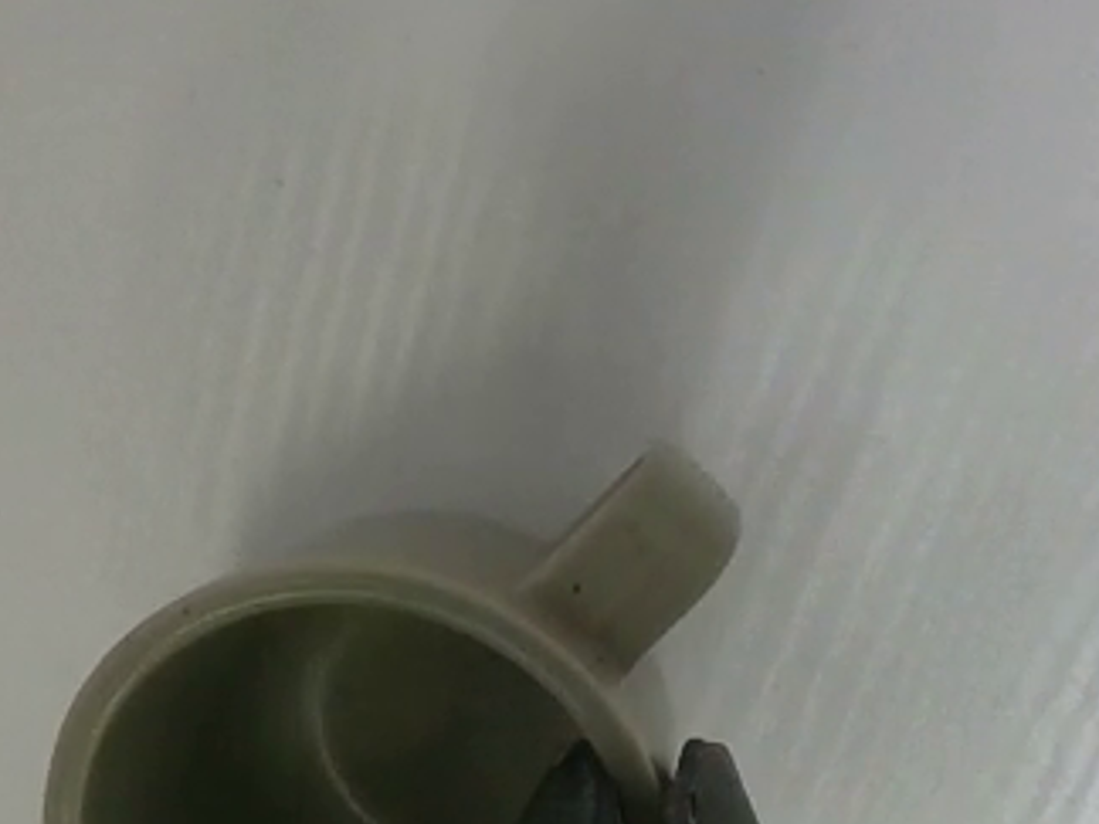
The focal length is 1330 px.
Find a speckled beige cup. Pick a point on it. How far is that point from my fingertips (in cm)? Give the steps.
Where the fingertips would meet: at (646, 780), depth ≈ 14.9 cm
Speckled beige cup: at (300, 757), depth ≈ 17.5 cm
Ahead = object depth − fingertip depth = 17.5 − 14.9 = 2.6 cm
Right of the fingertips ≈ -4.6 cm
Down from the fingertips ≈ 0.1 cm
Straight-line distance = √(ahead² + right² + down²) = √(2.6² + (-4.6)² + 0.1²) = 5.3 cm
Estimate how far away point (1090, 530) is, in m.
0.172
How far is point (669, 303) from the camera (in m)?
0.169
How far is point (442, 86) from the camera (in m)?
0.165
